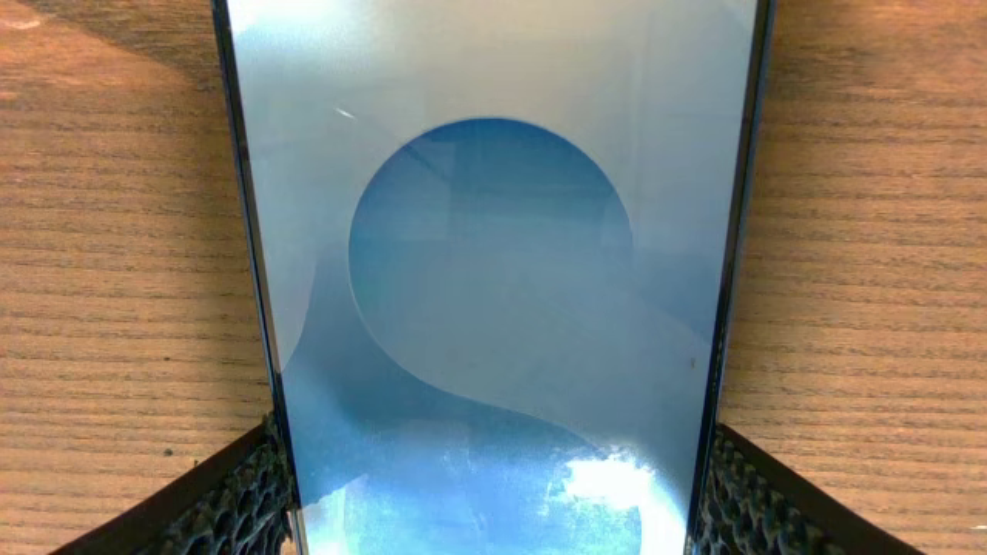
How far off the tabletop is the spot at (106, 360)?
0.000 metres
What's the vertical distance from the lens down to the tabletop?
0.084 metres
